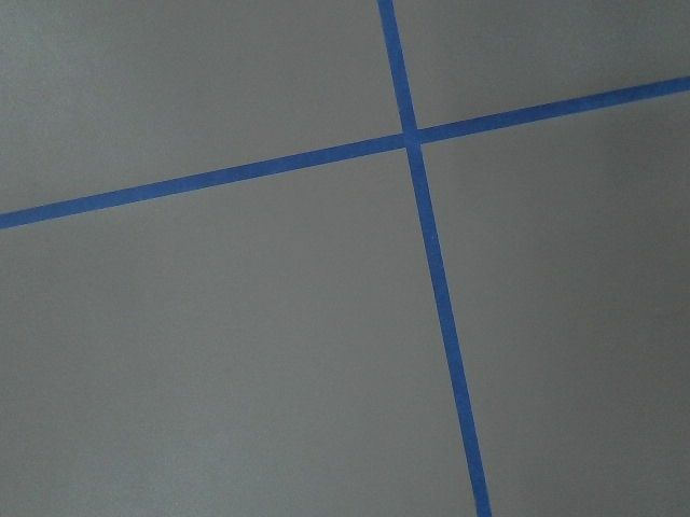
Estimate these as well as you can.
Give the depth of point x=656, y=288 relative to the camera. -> 13.3 in or so.
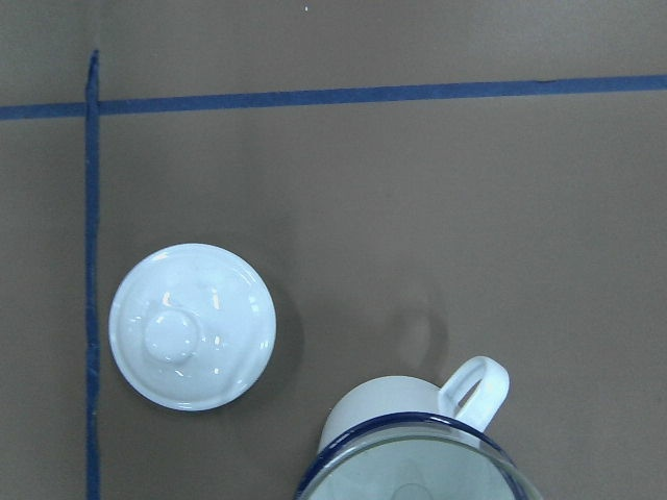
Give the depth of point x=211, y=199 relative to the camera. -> 12.7 in or so.
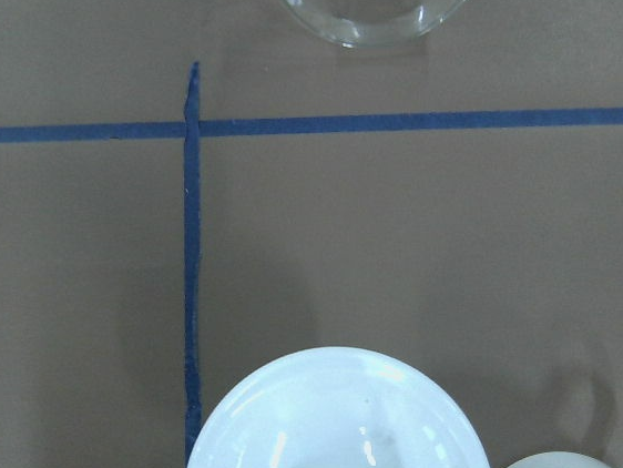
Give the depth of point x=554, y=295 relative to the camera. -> 11.3 in or so.
